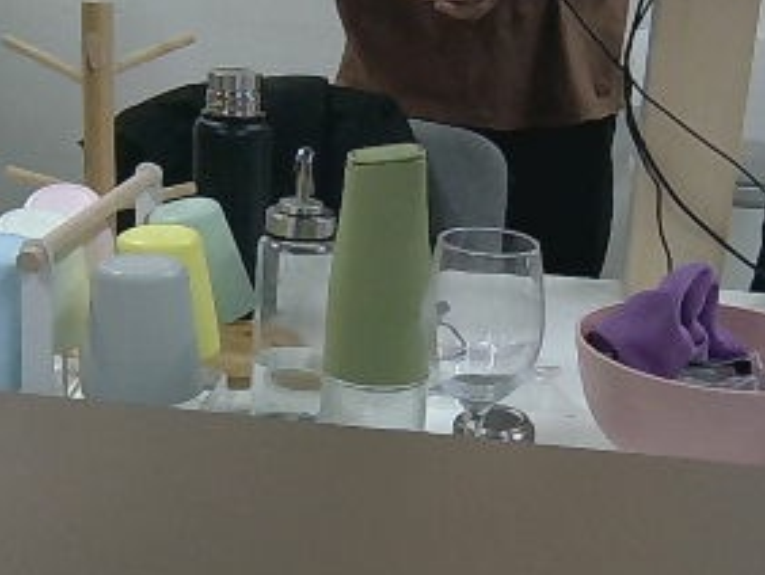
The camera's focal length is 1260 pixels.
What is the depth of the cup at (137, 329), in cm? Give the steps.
Actual size ~ 6.3 cm
Opposite edges: (90, 329), (196, 329)
Size in the image = 196 - 90 = 106 px
Depth = focal length * actual size / size in the image = 1260 * 6.3 / 106 = 74.9 cm
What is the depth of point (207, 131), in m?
1.106
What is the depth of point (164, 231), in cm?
84.4
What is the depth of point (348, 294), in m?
0.797
